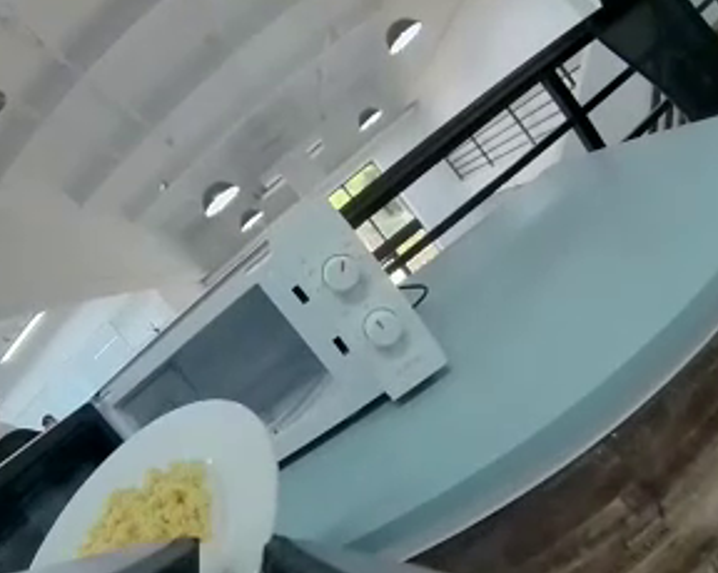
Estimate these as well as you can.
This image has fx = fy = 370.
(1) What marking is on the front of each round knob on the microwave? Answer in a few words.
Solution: A short dark line
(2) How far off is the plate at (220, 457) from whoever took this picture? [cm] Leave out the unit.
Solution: 12.9
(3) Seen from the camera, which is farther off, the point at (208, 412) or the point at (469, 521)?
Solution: point at (469, 521)
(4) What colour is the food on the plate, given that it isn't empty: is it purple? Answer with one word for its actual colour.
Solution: Yellow
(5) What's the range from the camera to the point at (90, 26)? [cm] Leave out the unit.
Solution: 240.7
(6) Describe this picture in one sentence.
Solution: A tilted view shows a gripper by a white plate of crumbly yellow food, with a white microwave on a pale blue-green surface and ceiling lights above.
